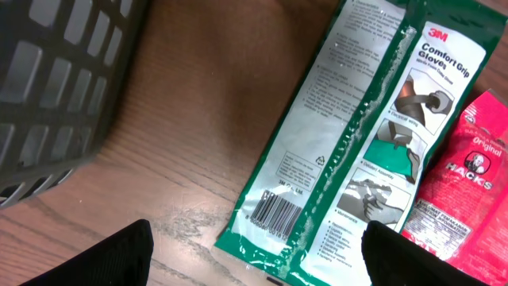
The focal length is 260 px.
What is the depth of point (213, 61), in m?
0.231
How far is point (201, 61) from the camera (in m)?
0.231
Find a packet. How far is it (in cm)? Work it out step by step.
Location: (401, 59)
Edge pixels: (294, 97), (425, 164)
Apparent span = √((425 − 294)² + (164 − 97)²) = 147 px
True span ≈ 12.5 cm
Depth = focal length × true span ÷ apparent span = 260 × 12.5 ÷ 147 = 22.1 cm
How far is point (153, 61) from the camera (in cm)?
23.0
